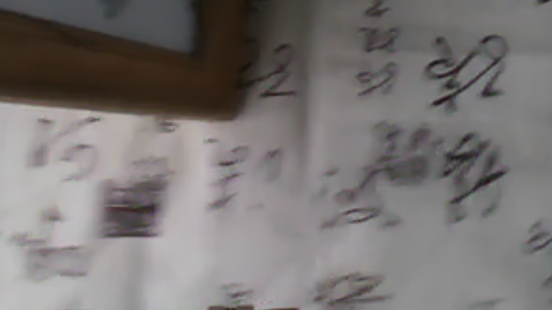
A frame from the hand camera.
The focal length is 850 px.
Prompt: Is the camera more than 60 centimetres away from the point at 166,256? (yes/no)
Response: no

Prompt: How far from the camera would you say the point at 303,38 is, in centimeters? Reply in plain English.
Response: The point at 303,38 appears at a camera distance of 42.7 centimetres.

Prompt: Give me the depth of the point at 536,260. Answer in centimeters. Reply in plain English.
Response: The distance from the camera to the point at 536,260 comes out to 42.9 centimetres.

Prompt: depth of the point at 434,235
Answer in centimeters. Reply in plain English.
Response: The camera sees the point at 434,235 at a depth of 42.8 centimetres.

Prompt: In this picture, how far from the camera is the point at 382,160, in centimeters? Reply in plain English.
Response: The point at 382,160 appears at a camera distance of 42.8 centimetres.

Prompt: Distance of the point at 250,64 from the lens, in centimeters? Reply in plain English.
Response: In this image, the depth of the point at 250,64 is roughly 42.6 centimetres.

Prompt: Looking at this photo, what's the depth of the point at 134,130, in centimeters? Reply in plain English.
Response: Relative to the camera, the point at 134,130 sits at a depth of 42.6 centimetres.

